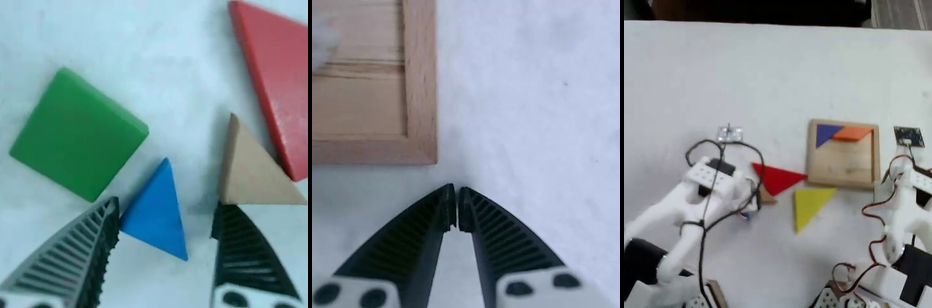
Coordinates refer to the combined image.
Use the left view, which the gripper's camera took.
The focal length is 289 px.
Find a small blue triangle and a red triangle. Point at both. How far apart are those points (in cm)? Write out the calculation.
Small blue triangle: pixel (155, 211), depth ≈ 11.8 cm
Red triangle: pixel (297, 95), depth ≈ 10.1 cm
Gap across the image ≈ 6.5 cm
Depth gap = 11.8 − 10.1 = 1.7 cm
Straight-line distance = √(gap across the image² + depth gap²) = √(6.5² + 1.7²) = 6.7 cm
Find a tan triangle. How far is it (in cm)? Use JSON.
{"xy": [252, 173], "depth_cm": 11.0}
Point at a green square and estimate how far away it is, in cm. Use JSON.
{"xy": [78, 134], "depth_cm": 10.4}
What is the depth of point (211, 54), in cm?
10.3
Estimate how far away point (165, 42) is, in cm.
10.1
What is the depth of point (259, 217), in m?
0.13
